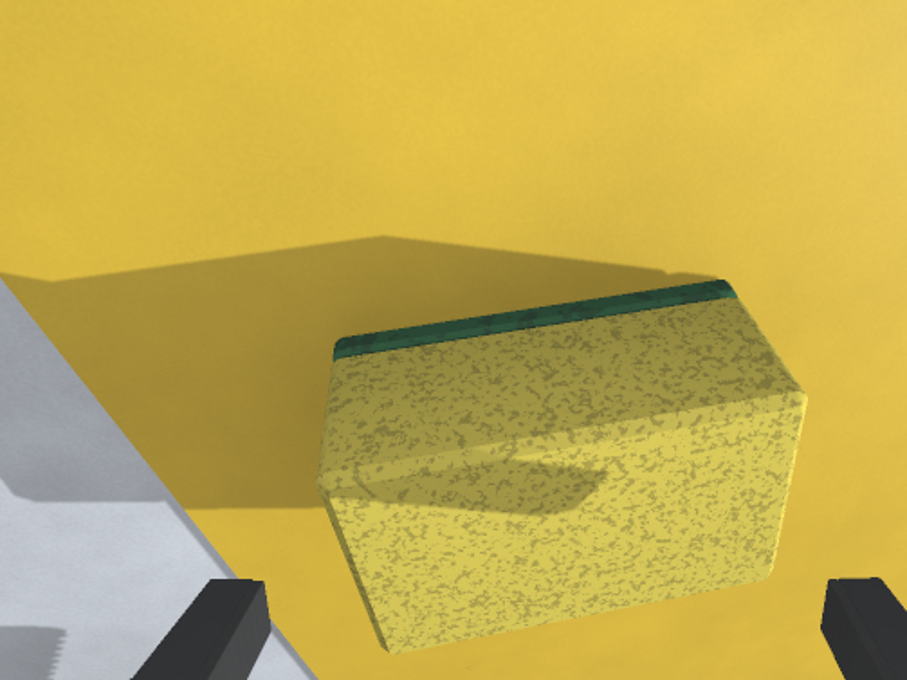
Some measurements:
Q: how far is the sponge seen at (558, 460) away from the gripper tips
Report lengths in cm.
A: 2.4 centimeters away.
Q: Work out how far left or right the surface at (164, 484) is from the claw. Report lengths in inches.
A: I'd say 3.5 inches left.
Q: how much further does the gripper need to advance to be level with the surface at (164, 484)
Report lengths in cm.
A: Looks like 4.4 centimeters.
